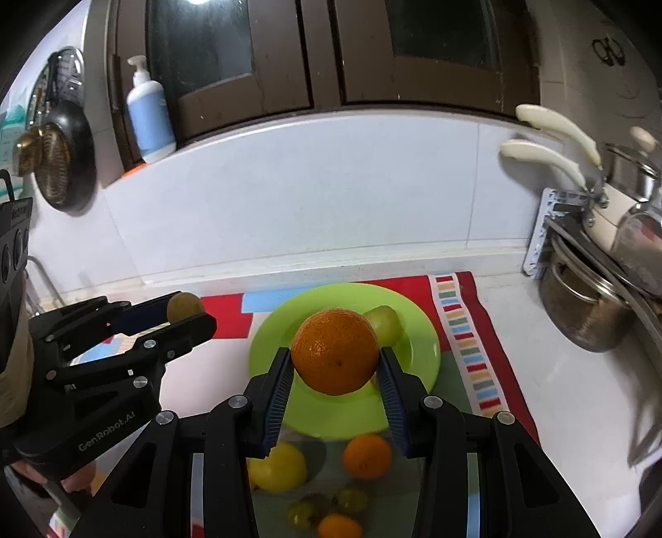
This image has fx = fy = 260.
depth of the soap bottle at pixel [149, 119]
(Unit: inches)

9 inches

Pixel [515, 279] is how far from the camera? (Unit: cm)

36 centimetres

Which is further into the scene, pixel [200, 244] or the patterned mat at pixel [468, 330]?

pixel [200, 244]

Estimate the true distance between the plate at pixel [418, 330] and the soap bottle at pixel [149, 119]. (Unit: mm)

471 millimetres

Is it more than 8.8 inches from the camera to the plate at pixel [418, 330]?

yes

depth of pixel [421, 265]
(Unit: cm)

37 centimetres

